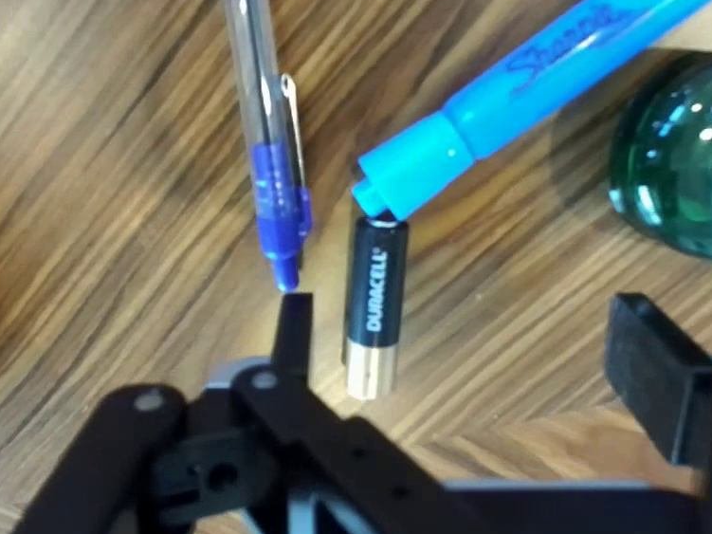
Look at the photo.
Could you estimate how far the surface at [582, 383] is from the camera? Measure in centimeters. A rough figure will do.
22 centimeters
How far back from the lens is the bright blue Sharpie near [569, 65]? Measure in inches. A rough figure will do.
6 inches
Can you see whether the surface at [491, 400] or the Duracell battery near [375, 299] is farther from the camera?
The surface at [491, 400]
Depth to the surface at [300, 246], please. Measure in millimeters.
186 millimeters
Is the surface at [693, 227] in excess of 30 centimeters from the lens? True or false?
False
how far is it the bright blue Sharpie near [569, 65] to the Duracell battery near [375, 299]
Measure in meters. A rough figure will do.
0.07 meters
